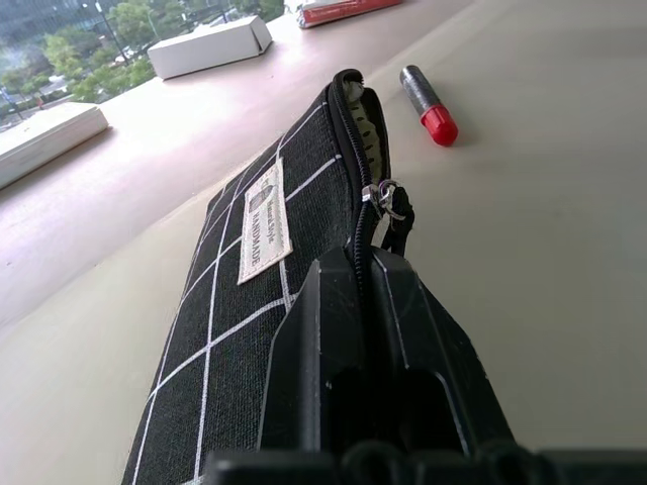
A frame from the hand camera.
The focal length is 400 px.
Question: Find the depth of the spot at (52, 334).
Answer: 0.193m

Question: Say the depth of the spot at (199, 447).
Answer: 0.104m

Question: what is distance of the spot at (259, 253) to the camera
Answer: 0.136m

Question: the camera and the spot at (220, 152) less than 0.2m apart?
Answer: no

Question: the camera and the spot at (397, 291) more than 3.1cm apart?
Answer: yes

